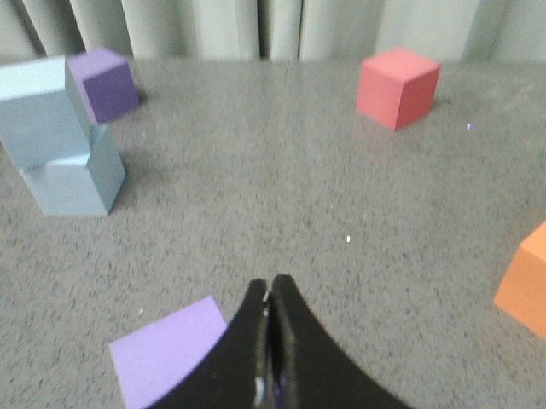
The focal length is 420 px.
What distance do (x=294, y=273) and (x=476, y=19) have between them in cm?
45.2

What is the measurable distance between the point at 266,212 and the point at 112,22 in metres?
0.454

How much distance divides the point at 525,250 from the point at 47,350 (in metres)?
0.326

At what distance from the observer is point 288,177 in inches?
16.66

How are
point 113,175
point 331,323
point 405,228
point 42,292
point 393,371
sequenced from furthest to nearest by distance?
point 113,175 → point 405,228 → point 42,292 → point 331,323 → point 393,371

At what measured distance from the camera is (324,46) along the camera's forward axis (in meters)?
0.605

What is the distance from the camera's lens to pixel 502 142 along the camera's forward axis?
0.452m

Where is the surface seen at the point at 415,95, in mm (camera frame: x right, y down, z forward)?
(160, -109, 465)

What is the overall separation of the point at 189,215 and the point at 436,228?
219 mm

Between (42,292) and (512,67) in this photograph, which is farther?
(512,67)

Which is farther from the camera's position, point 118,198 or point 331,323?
point 118,198

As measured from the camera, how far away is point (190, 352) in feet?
0.738

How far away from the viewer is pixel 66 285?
1.100 feet

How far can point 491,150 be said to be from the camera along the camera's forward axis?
444mm

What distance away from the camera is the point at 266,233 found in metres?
0.367

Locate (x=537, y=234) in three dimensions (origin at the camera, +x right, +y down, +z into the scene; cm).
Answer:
(17.4, 2.6, 27.5)

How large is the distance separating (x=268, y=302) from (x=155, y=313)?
24.0 cm

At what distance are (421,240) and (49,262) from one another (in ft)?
1.023

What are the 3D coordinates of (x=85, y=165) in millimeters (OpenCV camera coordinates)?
(-154, -24, 354)

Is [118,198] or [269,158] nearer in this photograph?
[118,198]

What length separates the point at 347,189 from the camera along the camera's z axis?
40.7 cm

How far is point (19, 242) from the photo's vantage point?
37.2 cm

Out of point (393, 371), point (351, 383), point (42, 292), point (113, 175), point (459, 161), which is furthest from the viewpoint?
point (459, 161)
